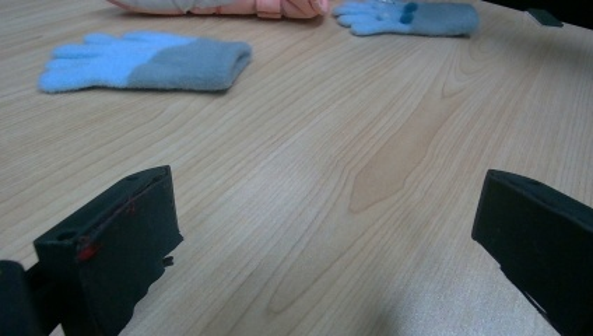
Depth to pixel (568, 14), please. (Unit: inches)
13.2
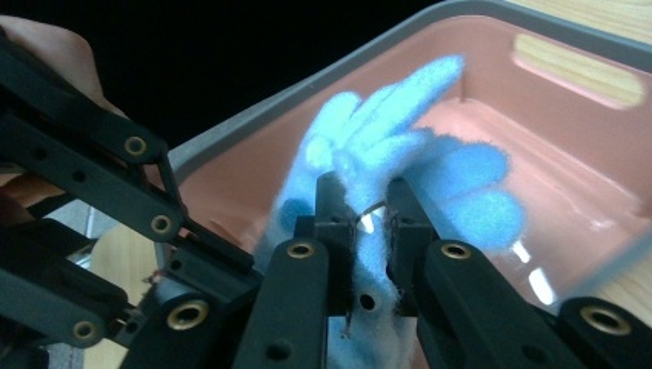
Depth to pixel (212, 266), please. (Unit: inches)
3.9
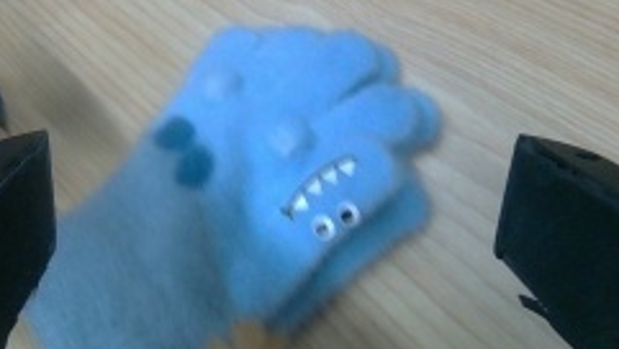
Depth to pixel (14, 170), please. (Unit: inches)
2.9
